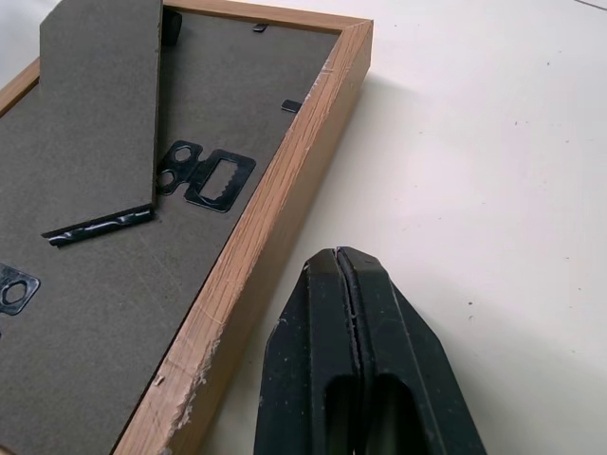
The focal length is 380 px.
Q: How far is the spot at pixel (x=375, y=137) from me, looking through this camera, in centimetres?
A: ~14.9 centimetres
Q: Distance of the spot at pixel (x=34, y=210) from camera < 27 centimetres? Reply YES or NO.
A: YES
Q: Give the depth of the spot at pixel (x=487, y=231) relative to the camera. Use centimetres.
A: ~11.9 centimetres
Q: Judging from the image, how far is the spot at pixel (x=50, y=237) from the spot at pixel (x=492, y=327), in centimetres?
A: ~13.4 centimetres
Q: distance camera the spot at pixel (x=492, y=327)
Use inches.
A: ~4.0 inches
